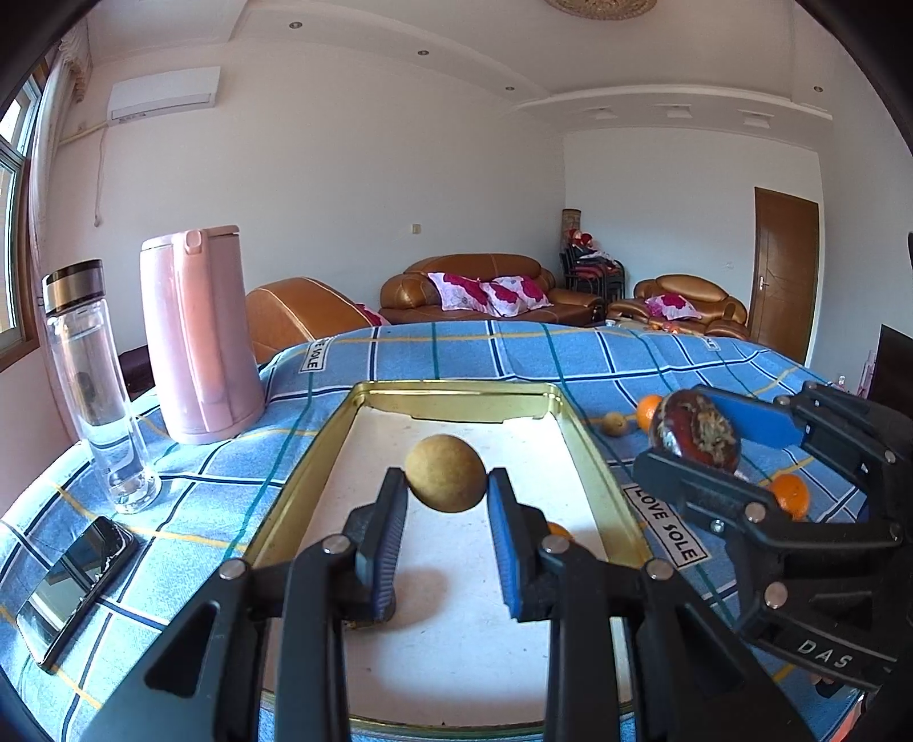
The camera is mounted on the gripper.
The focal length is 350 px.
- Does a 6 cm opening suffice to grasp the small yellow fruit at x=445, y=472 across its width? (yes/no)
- Yes.
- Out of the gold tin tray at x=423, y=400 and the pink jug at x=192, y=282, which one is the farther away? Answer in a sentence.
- The more distant is the gold tin tray.
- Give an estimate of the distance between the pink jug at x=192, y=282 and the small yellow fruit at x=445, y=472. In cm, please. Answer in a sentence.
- They're about 26.2 cm apart.
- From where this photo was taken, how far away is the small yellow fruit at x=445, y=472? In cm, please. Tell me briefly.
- Looks like 10.9 cm.
